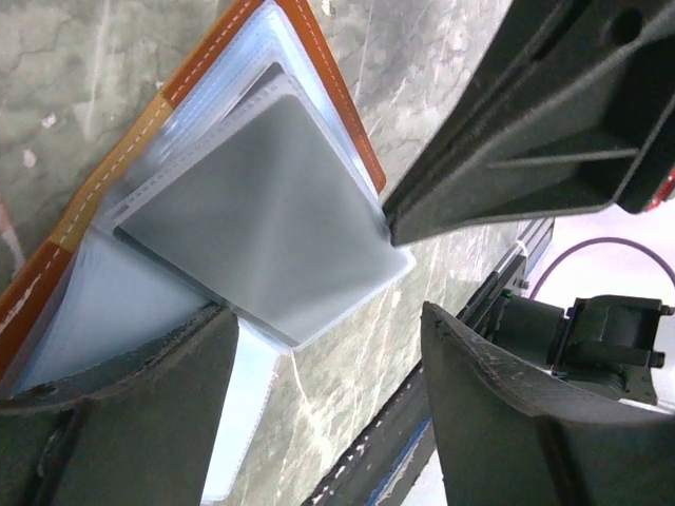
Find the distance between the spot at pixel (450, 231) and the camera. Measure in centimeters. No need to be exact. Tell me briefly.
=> The distance between the lens and the spot at pixel (450, 231) is 15 centimeters.
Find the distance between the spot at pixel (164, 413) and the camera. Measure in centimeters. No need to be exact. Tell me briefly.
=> The distance between the lens and the spot at pixel (164, 413) is 9 centimeters.
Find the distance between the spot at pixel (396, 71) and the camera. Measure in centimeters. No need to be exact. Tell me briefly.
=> The distance between the lens and the spot at pixel (396, 71) is 21 centimeters.
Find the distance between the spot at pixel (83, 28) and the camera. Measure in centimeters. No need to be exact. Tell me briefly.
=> The distance between the lens and the spot at pixel (83, 28) is 10 centimeters.
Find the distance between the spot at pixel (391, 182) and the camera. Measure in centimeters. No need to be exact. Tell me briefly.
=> The distance between the lens and the spot at pixel (391, 182) is 23 centimeters.
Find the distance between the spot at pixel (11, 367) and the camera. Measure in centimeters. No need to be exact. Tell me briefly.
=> The distance between the lens and the spot at pixel (11, 367) is 10 centimeters.
